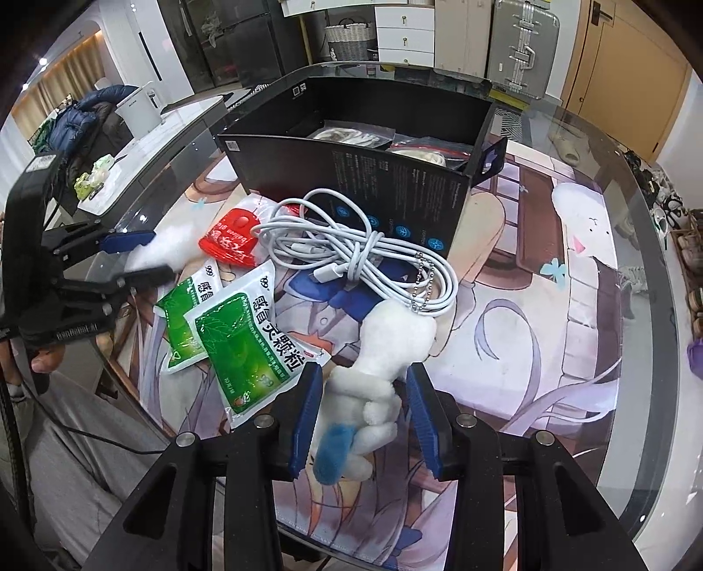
- Please identify which of the red pouch located at (229,242) and the printed mat located at (549,352) is nearest the camera.
= printed mat
- Please identify which of the white plush toy located at (387,347) and the foam located at (172,246) is nearest the camera.
= white plush toy
- Please identify which of the point at (494,289) and the open black box located at (352,176) is nearest the camera.
= open black box located at (352,176)
- Please identify which of the point at (464,419) and the point at (173,341) is nearest the camera.
= point at (464,419)
- Please identify which of the point at (548,137) and the point at (521,309) is nearest the camera.
= point at (521,309)
- Please identify which of the point at (167,143) and the point at (141,273) is nearest the camera.
= point at (141,273)
- Roughly how far is the red pouch located at (229,242) from the foam located at (172,246) in the actual scene in centimetres? Leave out the unit.
= 6.7
- Distance, the open black box located at (352,176) to the printed mat located at (549,352) in centimetres? Leave out the unit.
= 15.9
